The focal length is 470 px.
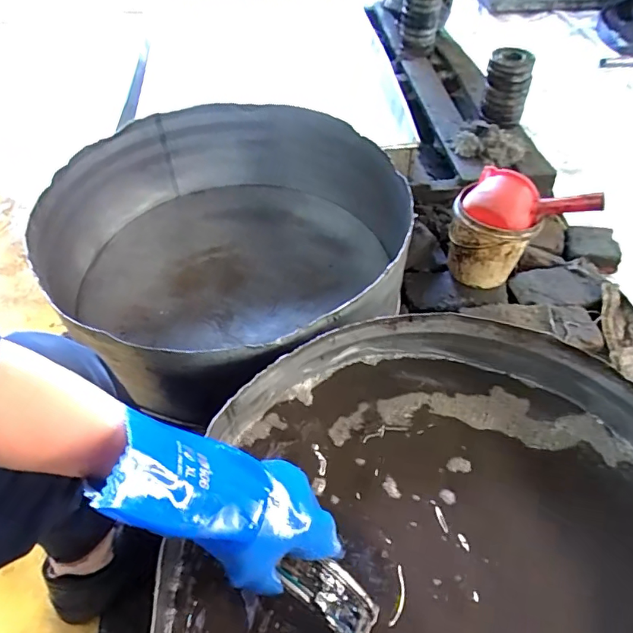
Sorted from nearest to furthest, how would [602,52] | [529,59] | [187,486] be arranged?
[187,486] < [529,59] < [602,52]

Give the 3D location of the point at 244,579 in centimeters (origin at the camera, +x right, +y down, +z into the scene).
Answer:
(-5.5, 20.1, 36.1)

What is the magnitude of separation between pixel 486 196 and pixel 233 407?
63.4 cm

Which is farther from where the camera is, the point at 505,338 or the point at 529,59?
the point at 529,59

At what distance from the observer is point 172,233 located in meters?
0.88

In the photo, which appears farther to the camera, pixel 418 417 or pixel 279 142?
pixel 279 142

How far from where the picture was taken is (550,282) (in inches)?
39.20

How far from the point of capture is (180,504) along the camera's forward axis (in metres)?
0.32

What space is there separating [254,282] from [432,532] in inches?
19.21

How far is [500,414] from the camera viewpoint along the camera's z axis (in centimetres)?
57.2

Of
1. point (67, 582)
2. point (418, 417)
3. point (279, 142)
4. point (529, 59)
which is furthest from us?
point (529, 59)

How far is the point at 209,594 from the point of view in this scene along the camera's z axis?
0.45m

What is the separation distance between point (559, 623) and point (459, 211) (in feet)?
2.19

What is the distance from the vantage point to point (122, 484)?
0.969 ft

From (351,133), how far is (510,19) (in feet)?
2.42

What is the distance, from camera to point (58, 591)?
625 mm

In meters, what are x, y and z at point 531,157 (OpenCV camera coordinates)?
(0.485, -0.359, 1.062)

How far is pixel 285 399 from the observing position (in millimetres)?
569

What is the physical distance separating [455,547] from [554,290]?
2.270 ft

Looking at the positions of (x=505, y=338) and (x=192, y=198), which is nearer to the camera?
(x=505, y=338)

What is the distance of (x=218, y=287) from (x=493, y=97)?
763 millimetres

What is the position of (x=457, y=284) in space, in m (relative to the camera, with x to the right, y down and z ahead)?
(0.292, -0.067, 0.973)

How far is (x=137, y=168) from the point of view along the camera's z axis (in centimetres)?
84.8
